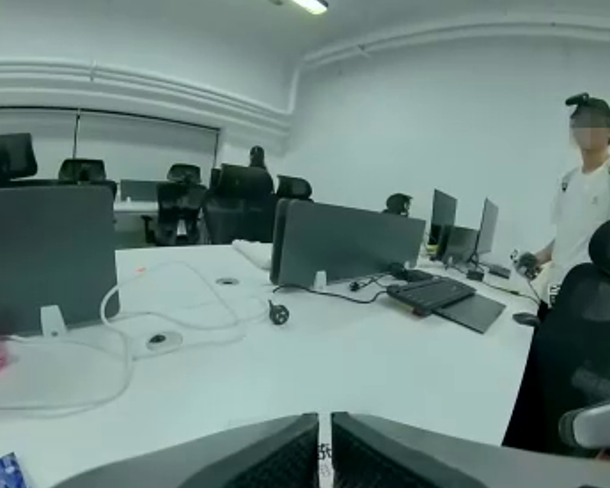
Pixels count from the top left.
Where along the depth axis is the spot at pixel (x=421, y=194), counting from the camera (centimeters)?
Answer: I'd say 252.5 cm.
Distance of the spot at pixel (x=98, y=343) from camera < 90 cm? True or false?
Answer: True
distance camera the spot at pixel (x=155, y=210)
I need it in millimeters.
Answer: It's about 2664 mm away.
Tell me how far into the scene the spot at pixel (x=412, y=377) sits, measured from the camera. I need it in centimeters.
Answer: It's roughly 40.3 cm from the lens.
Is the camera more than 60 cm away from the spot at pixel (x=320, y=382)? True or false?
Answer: False
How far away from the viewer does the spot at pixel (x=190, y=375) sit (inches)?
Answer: Estimated at 13.8 in.
